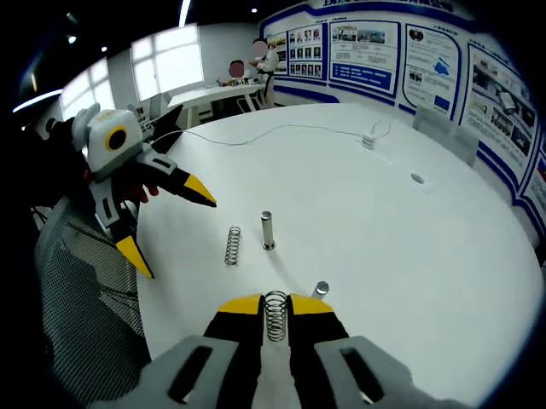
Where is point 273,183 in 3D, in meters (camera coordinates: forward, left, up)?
(0.328, 0.006, 0.050)

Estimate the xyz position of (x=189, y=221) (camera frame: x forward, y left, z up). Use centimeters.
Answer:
(26.7, 14.0, -1.8)

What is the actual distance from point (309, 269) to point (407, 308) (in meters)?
0.142

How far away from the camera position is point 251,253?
0.741 feet

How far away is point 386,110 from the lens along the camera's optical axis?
5.590 ft

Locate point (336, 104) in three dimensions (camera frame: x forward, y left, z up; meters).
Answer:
(0.881, -0.352, 0.625)

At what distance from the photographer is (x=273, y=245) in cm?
23.3

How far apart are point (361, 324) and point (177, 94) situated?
4.723 m

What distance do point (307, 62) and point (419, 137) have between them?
290.7 cm

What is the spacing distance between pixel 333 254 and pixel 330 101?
3.021 meters

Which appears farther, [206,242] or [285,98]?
[285,98]

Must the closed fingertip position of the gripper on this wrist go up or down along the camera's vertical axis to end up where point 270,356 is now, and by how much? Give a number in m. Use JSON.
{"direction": "down", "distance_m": 0.084}

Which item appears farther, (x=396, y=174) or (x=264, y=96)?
(x=264, y=96)

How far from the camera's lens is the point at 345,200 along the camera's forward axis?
292 mm

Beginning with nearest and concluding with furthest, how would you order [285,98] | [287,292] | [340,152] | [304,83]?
[287,292] → [340,152] → [304,83] → [285,98]

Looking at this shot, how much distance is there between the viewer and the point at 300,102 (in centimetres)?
309.0

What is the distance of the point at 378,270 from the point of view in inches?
7.77

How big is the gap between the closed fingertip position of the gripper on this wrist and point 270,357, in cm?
8.6

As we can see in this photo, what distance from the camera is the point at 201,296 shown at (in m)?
0.182

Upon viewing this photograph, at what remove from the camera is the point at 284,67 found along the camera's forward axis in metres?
2.918

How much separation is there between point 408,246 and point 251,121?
24.78 inches

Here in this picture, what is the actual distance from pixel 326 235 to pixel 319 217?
1.34 inches

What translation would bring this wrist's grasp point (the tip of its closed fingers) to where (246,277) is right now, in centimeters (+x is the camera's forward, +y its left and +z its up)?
(7.7, 3.9, -1.8)

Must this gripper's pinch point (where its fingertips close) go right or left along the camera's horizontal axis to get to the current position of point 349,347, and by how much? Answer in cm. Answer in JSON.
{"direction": "right", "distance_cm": 2.3}

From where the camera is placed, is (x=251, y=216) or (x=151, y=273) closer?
(x=151, y=273)

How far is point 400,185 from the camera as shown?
323 mm

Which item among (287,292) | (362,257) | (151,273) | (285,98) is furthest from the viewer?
(285,98)
